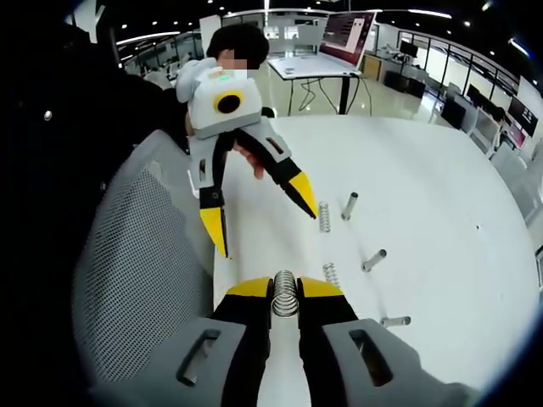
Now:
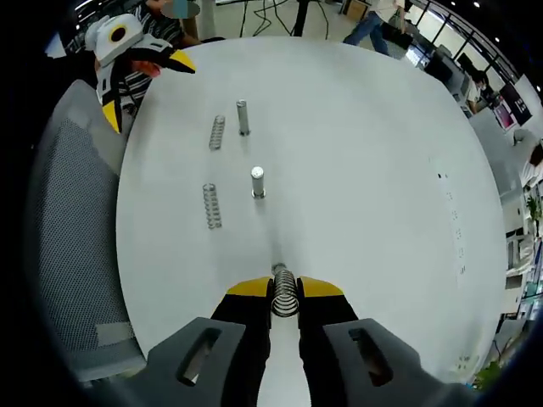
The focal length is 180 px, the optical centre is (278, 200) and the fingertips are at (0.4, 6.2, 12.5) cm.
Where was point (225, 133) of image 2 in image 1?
[330, 217]
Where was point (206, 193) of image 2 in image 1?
[328, 271]
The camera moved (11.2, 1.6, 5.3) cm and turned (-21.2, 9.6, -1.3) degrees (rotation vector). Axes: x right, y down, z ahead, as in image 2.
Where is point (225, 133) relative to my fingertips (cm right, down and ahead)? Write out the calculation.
Same point in image 1: (330, 217)
Lens distortion: too large to triangulate
Depth ≈ 23.7 cm
Right of the camera ≈ -7.6 cm
Down from the camera ≈ -9.6 cm
From the fingertips = (right, down, depth) - fingertips = (-7.6, -9.6, 23.7) - (0.4, 6.2, 12.5) = (-8.0, -15.8, 11.2) cm
Between the fingers? no
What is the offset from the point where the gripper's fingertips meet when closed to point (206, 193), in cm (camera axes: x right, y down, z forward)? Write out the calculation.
Same point in image 1: (328, 271)
Lens distortion: too large to triangulate
Depth ≈ 20.9 cm
Right of the camera ≈ -8.8 cm
Down from the camera ≈ -0.9 cm
From the fingertips = (right, down, depth) - fingertips = (-8.8, -0.9, 20.9) - (0.4, 6.2, 12.5) = (-9.2, -7.1, 8.4) cm
Between the fingers? no
